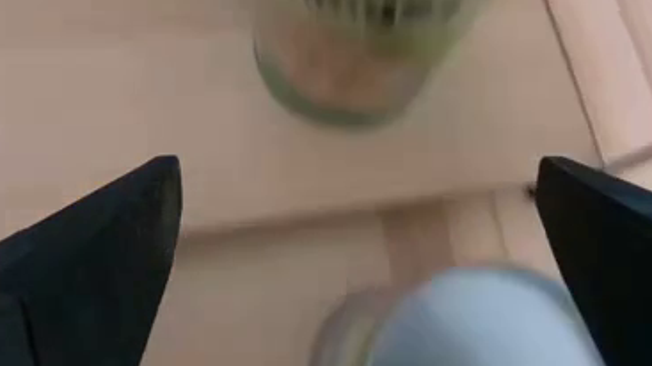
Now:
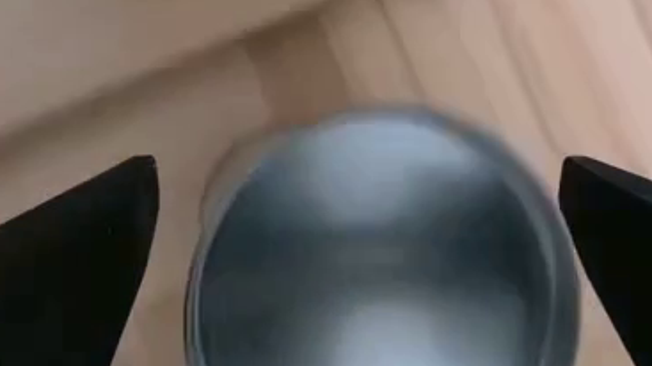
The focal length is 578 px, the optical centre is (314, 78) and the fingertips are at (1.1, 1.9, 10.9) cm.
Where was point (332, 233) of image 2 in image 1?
[447, 355]
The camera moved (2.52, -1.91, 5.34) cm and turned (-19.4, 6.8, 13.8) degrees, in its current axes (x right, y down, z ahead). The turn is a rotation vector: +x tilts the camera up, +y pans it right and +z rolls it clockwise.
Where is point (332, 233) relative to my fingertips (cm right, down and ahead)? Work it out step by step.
In image 1: (447, 355)
Lens distortion: small
With the camera's turn undone = (447, 355) rotated by (19.4, -6.8, -13.8) degrees = (401, 112)
Shift in y = 112 - 233 = -121 px
Pixels from centre = 112 - 78 = 34 px
Depth = (focal length · move down - pixels from centre · move ahead) / shift = (578 · (-1.91) - 34 · 5.34) / (-121) = (-1103.98 - 181.56) / (-121) = -1285.54 / (-121) = 10.6 cm
Right of the camera = (x - centre x) · depth / focal length = (332 - 314) · 10.6 / 578 = 0.3 cm
Down from the camera = (y - centre y) · depth / focal length = (233 - 78) · 10.6 / 578 = 2.8 cm
Offset = (right, down, depth) - fingertips = (0.3, 2.8, 10.6) - (1.1, 1.9, 10.9) = (-0.8, 0.9, -0.3) cm
Between the fingers? yes
